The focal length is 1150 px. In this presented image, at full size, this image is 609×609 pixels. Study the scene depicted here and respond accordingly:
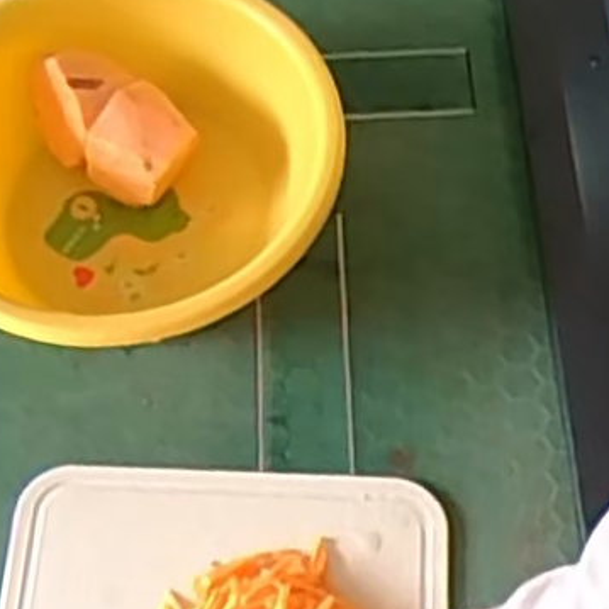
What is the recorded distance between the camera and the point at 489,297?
631 millimetres

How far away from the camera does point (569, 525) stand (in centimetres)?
56.7

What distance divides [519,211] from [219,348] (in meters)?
0.189

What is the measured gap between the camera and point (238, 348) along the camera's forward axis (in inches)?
24.43

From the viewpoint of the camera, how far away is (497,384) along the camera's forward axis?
1.998 ft

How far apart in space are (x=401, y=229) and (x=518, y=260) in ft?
0.221

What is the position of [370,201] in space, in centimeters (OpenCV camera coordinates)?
(3.7, -5.8, 65.2)

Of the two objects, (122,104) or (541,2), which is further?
(541,2)

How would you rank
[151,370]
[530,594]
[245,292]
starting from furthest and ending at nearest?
[151,370], [245,292], [530,594]

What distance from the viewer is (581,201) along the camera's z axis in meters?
0.667

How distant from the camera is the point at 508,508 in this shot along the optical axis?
0.577m

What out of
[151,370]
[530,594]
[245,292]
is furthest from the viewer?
[151,370]

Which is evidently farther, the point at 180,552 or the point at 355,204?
the point at 355,204

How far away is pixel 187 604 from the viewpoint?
1.796 feet

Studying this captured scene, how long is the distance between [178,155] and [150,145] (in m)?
0.016

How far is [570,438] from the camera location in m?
0.594

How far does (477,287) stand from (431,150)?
0.305 feet

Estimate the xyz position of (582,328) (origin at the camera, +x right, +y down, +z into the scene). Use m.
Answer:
(0.151, 0.013, 0.623)

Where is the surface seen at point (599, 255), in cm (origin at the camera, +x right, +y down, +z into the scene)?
(16.6, -2.7, 64.8)

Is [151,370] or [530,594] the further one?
[151,370]

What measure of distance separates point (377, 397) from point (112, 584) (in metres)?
0.166

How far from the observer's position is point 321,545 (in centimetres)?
55.7

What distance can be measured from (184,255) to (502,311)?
7.03 inches
